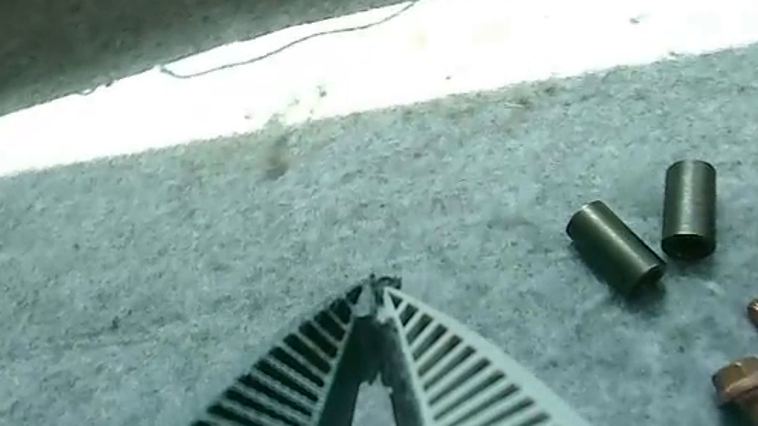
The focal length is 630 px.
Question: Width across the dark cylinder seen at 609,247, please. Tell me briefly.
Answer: Probably around 18 millimetres.

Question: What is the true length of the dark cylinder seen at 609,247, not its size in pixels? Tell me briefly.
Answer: Roughly 35 millimetres.

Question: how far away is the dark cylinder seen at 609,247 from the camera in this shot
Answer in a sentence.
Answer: It's about 223 millimetres away.

